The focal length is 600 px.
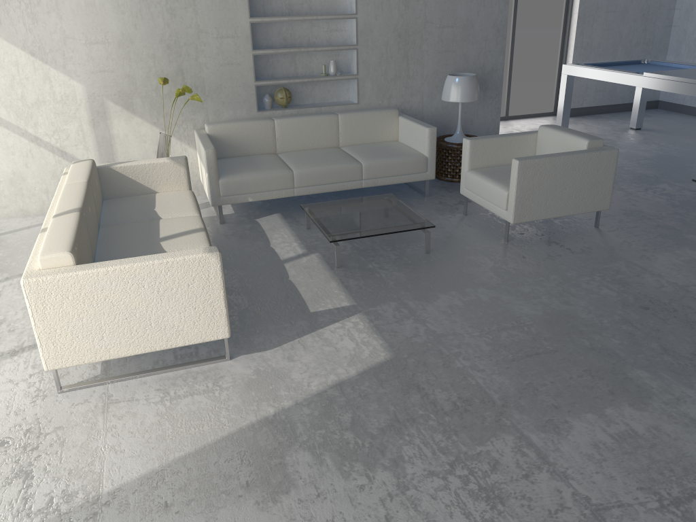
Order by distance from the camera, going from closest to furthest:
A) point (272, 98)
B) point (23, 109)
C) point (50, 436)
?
point (50, 436) < point (23, 109) < point (272, 98)

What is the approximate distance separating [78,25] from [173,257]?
297 centimetres

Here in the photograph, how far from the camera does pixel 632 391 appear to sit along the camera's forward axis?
2.61m

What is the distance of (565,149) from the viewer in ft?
14.2

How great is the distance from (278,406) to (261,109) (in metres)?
3.45

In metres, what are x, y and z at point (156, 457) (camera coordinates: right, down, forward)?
(-0.73, 0.75, 2.32)

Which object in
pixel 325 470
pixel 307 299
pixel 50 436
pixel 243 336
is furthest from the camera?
pixel 307 299

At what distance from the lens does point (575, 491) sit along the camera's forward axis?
2103mm

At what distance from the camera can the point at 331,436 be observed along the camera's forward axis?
2.40 meters

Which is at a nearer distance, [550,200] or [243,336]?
[243,336]

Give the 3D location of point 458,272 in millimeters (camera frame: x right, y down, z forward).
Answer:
(690, 70, 3767)

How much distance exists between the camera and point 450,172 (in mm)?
5679

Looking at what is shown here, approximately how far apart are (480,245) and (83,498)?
2.89m

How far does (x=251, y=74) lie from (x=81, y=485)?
3.79m

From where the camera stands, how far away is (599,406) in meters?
2.53

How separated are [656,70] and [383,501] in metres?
6.01

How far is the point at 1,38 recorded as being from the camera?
4.46 m

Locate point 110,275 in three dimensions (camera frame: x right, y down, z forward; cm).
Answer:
(-99, 6, 252)

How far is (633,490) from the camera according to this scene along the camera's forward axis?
2.10 metres

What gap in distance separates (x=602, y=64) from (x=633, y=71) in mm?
495

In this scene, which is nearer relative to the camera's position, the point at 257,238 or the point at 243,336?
the point at 243,336

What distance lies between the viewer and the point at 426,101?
571cm

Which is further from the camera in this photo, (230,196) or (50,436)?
(230,196)
